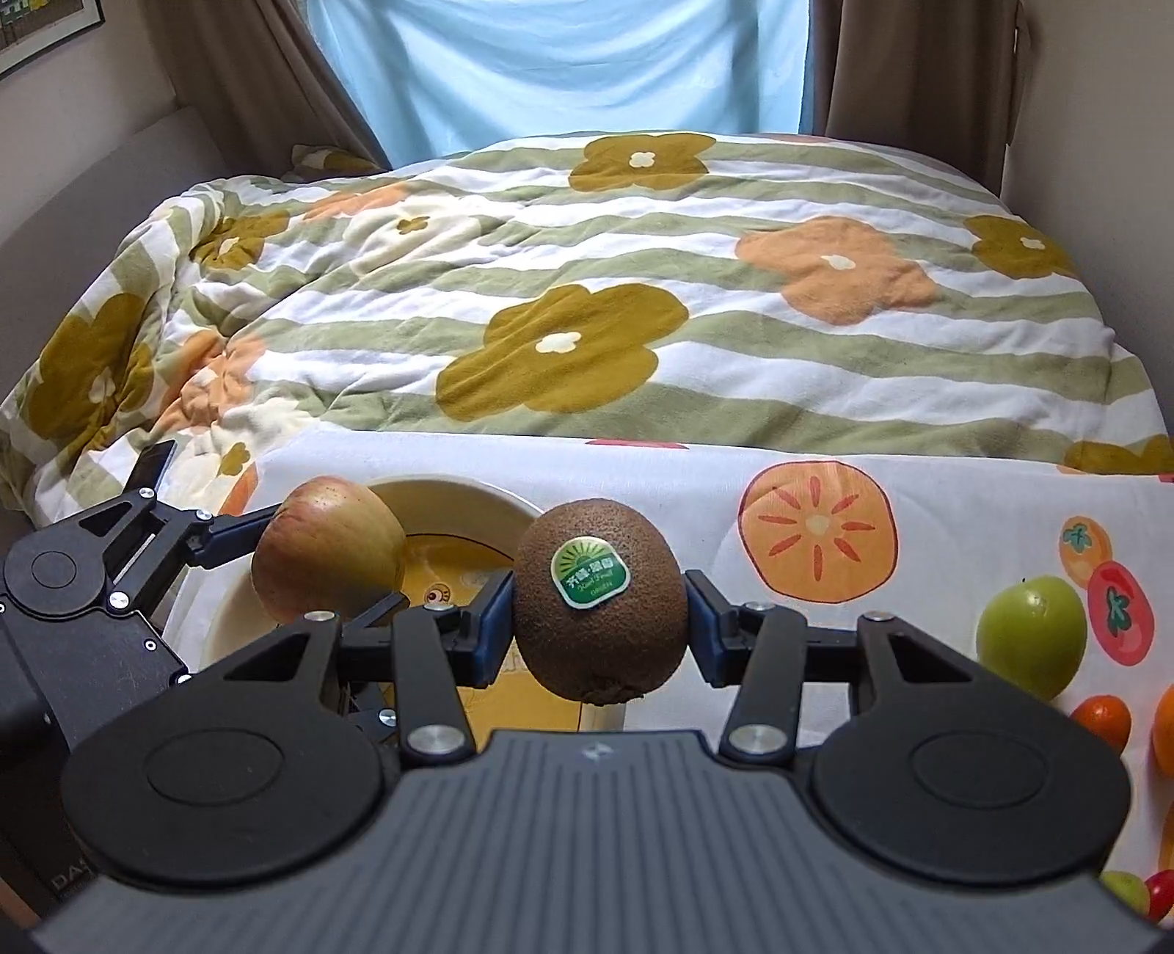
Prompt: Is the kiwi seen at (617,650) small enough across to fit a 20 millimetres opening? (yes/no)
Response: no

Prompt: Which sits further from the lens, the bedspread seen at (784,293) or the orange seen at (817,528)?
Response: bedspread

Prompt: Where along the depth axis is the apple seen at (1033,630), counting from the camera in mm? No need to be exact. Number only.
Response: 155

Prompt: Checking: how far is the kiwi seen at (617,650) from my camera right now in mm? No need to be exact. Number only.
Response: 114

